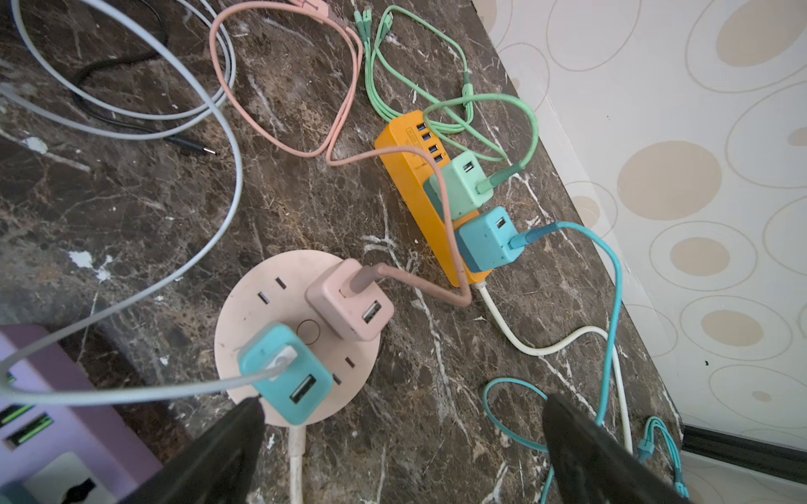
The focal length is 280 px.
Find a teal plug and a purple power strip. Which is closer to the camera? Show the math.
Teal plug: pixel (486, 235), depth: about 22.2 cm
Purple power strip: pixel (88, 431), depth: about 12.3 cm
Comparison: 12.3 < 22.2
Closer: purple power strip
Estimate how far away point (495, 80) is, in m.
0.396
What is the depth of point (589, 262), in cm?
42.3
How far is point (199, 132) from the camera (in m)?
0.196
